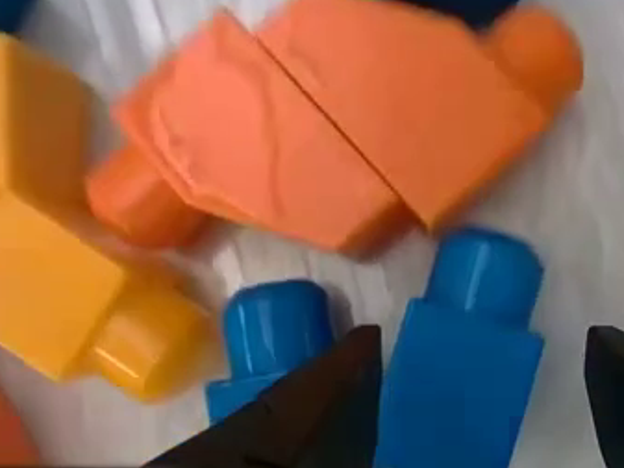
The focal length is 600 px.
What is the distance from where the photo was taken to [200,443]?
6.6 centimetres

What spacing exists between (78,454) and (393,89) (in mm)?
131

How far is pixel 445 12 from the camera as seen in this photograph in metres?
0.152

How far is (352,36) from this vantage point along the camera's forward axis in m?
0.140

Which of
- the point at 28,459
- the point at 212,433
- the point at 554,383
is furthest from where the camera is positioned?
the point at 28,459

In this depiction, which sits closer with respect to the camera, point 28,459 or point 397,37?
point 397,37

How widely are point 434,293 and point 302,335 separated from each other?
1.24 inches

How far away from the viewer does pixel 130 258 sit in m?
0.152

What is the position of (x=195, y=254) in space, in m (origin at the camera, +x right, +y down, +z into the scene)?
(-0.032, 0.006, 0.176)

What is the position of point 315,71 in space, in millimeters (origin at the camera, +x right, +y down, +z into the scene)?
(1, -38, 141)

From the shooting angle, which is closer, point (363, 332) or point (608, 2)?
point (363, 332)

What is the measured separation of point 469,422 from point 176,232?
0.279ft

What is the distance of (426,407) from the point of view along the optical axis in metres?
0.126

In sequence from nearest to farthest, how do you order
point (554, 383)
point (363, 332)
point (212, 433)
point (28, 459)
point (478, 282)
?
point (212, 433) → point (363, 332) → point (478, 282) → point (554, 383) → point (28, 459)

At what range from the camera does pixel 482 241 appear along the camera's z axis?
0.133m

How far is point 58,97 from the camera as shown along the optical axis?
17.1 cm

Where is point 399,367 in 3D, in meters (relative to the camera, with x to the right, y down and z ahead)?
(0.019, 0.029, 0.129)

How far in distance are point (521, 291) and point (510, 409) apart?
1.02 inches

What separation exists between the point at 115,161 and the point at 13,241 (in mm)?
29

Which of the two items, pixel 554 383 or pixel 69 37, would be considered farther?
pixel 69 37

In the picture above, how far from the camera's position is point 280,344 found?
0.136m

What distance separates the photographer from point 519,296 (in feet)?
0.420

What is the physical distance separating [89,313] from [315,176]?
6.0 centimetres
